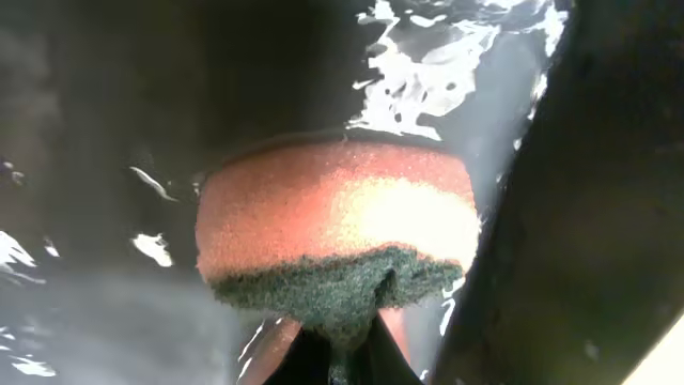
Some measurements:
The depth of the orange sponge at (337, 214) is 0.073 m.
The distance between the camera and pixel (390, 18) comes out to 0.070 m.
Pixel (471, 81) lies at roughly 0.081 m from the camera.
The real-world distance between pixel (471, 81) and the orange sponge at (337, 214) is approximately 0.045 m.
Pixel (314, 215) is at a depth of 0.073 m.
The distance between the lens and pixel (212, 143) is 0.082 m.
The camera is separated from pixel (219, 83) by 0.075 m.
